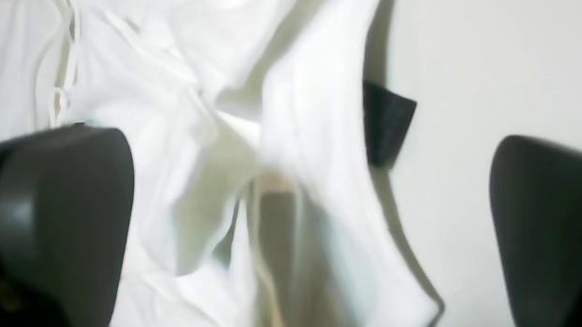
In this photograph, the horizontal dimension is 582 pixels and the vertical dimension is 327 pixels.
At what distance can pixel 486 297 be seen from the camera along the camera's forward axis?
0.411 ft

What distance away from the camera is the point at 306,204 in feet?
0.462

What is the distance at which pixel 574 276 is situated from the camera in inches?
2.62

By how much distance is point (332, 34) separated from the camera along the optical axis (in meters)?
0.153

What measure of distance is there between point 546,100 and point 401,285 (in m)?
0.061

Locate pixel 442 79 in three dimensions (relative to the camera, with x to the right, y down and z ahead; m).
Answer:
(0.040, -0.022, 0.134)

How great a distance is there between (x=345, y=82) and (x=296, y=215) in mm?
39

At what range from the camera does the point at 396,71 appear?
5.73 inches

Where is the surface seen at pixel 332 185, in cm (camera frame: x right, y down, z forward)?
(1.1, 0.6, 13.5)

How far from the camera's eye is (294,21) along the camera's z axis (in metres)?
0.152

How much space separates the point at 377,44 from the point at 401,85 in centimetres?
1.5

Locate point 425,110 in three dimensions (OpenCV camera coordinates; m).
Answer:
(0.036, -0.014, 0.139)

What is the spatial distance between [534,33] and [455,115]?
2.6 centimetres

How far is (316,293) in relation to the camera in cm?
13.9

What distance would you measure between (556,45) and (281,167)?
75mm

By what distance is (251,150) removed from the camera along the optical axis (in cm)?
16.3

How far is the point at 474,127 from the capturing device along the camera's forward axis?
12.8 centimetres
